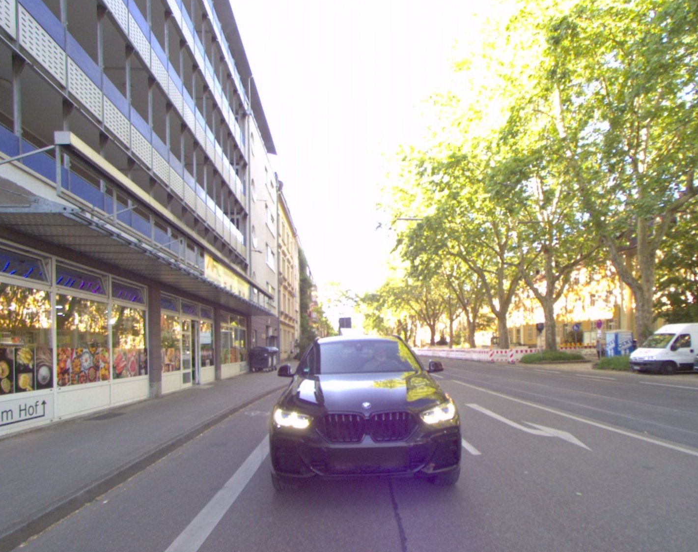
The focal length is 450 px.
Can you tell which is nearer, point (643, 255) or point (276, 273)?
point (643, 255)

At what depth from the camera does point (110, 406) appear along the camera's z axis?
31.7 ft

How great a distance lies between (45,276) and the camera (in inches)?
318

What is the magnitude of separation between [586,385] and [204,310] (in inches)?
570

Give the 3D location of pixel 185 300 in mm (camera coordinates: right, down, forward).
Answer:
(-5229, 839, 14553)

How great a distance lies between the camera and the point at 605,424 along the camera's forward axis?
26.5 ft

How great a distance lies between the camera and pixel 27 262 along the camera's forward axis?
797 cm

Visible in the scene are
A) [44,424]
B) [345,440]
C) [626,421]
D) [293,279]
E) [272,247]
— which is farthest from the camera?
[293,279]

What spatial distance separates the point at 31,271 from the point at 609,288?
49.3 m

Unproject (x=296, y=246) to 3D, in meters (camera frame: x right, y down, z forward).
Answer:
(-6.09, -3.12, 54.61)

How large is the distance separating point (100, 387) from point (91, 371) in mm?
472

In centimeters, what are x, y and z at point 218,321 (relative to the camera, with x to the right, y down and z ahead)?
(-532, 192, 1835)

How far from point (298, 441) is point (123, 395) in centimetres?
794

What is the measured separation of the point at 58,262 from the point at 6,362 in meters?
2.10

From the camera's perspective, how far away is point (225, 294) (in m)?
14.2

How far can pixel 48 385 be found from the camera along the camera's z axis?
25.3 ft

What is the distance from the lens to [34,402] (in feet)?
24.0

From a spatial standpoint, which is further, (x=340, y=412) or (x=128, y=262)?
(x=128, y=262)

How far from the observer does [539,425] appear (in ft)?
27.2

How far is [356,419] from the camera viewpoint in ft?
13.1

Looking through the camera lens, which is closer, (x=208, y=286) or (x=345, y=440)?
(x=345, y=440)

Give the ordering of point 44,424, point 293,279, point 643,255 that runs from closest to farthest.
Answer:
point 44,424 → point 643,255 → point 293,279

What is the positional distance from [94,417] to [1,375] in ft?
8.74
